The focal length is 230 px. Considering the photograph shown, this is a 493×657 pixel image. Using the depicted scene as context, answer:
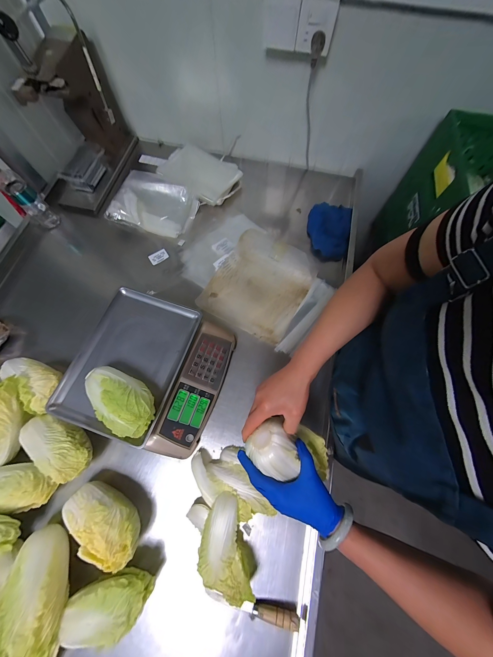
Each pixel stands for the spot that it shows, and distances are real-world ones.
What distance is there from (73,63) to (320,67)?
61.8 cm

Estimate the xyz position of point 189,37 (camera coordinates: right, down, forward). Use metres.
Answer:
(-0.136, -0.695, 0.554)

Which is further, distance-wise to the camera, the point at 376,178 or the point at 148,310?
the point at 376,178

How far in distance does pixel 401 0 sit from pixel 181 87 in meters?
0.526

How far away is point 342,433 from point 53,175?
108.7cm

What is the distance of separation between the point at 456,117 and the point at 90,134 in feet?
3.226

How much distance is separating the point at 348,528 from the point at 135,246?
104.3 centimetres

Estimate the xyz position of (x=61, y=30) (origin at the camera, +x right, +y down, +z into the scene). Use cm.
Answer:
(-49.7, -80.2, 62.5)

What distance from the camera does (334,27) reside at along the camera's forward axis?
0.473 metres

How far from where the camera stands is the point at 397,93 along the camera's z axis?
1.910ft

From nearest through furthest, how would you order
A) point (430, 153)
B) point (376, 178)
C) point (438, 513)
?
point (438, 513)
point (430, 153)
point (376, 178)

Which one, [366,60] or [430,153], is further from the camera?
[430,153]

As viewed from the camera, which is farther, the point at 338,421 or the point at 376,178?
the point at 376,178

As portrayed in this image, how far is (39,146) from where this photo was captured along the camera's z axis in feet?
2.327

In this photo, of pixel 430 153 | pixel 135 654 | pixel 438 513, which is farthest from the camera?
pixel 430 153

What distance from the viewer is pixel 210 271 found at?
714 millimetres

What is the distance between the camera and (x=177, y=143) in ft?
2.665

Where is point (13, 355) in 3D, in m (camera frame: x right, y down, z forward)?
(-0.657, 0.077, 0.656)

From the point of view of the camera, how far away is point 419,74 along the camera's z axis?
0.535m

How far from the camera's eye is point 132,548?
43.0 centimetres

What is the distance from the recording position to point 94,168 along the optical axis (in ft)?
2.468

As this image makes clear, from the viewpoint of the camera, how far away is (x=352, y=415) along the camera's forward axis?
40.0 centimetres

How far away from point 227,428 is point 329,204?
74.7 centimetres
